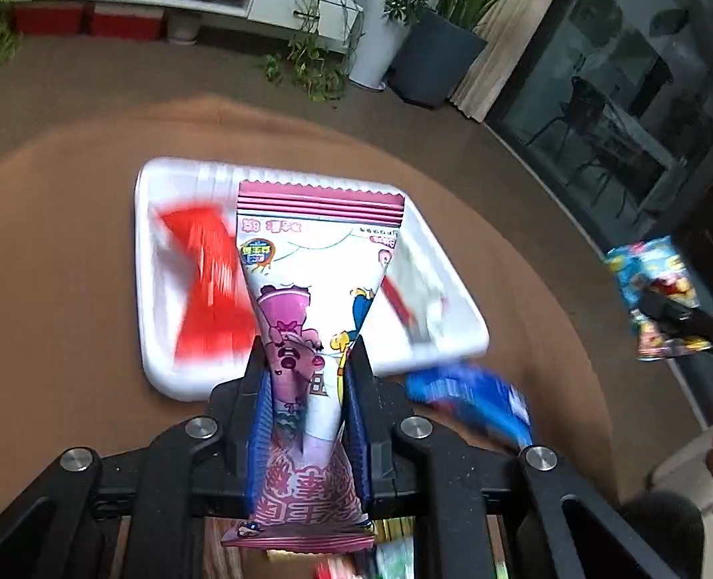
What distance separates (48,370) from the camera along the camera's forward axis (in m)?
0.224

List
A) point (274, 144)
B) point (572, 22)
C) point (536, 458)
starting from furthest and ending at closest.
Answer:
1. point (572, 22)
2. point (274, 144)
3. point (536, 458)

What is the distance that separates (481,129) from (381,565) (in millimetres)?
2752

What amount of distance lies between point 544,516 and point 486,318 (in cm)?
43.0

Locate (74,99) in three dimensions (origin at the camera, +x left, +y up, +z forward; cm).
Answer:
(96.0, 63.8, 106.2)

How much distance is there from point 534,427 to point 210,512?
40.2 cm

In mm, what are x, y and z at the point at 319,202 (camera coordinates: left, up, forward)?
(10, 24, 111)

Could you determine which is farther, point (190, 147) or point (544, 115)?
point (544, 115)

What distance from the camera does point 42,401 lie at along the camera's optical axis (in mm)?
210

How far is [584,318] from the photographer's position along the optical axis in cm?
165.6

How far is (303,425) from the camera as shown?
103 millimetres

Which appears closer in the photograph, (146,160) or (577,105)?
(146,160)

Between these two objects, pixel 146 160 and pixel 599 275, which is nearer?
pixel 146 160

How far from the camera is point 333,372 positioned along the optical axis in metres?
0.105

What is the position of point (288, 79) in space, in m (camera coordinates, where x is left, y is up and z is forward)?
(0.304, 0.989, 1.755)

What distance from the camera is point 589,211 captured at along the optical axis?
246.4 cm

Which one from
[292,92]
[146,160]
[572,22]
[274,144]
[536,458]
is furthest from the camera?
[572,22]

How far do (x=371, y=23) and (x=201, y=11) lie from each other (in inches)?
33.57

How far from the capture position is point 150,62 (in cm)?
137.9

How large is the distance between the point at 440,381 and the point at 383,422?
0.256 meters

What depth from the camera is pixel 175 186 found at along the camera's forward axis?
13.35 inches

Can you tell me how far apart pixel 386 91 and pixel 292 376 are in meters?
2.377

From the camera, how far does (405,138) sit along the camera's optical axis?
6.097ft
